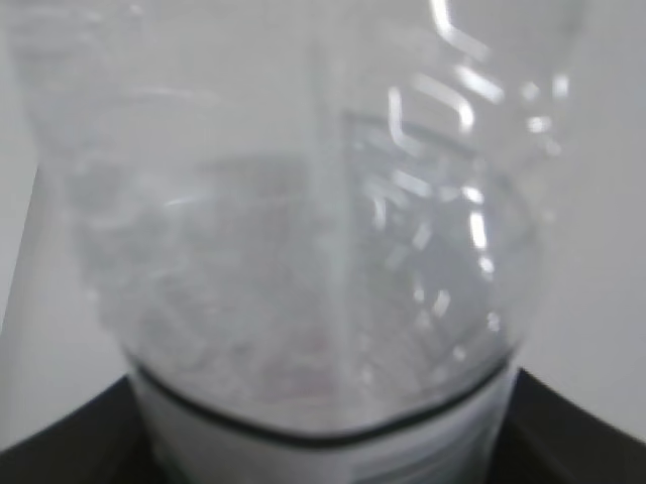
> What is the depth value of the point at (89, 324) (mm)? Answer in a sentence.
It's about 386 mm away.
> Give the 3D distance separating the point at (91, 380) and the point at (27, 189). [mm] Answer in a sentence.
It's about 159 mm.
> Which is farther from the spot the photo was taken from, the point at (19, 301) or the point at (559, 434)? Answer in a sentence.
It would be the point at (19, 301).
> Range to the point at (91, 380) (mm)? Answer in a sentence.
That's 371 mm.
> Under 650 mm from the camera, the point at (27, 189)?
Yes.
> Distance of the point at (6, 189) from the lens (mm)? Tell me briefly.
About 398 mm from the camera.
